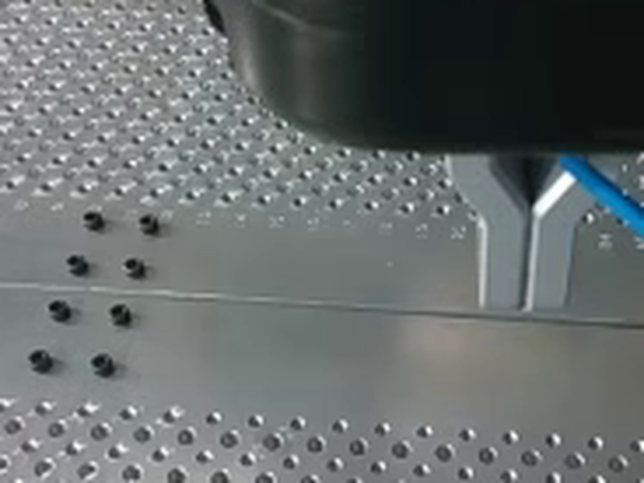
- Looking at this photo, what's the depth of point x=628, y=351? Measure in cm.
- 51.6 cm
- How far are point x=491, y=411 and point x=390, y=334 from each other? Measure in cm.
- 6.6 cm
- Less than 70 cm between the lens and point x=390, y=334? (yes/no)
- yes
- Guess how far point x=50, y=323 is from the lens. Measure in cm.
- 55.4 cm
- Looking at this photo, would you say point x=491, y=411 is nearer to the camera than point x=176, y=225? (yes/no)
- yes
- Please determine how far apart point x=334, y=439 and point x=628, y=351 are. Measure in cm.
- 15.2 cm
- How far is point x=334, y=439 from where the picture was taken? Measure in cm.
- 49.9 cm
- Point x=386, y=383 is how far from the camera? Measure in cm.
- 51.5 cm
